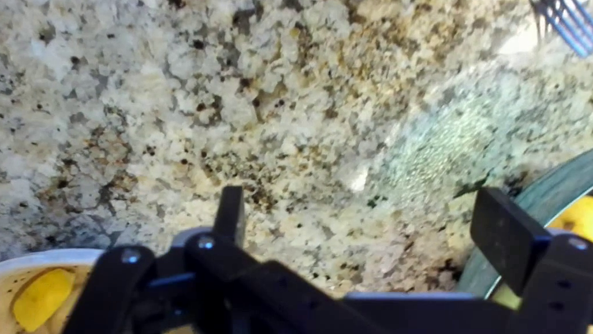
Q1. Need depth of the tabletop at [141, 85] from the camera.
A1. 10.6 in

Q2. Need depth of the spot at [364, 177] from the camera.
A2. 12.5 in

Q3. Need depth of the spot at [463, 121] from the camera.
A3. 12.2 in

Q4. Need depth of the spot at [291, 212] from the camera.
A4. 12.6 in

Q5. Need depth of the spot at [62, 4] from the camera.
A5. 9.6 in

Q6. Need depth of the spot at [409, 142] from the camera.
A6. 12.2 in

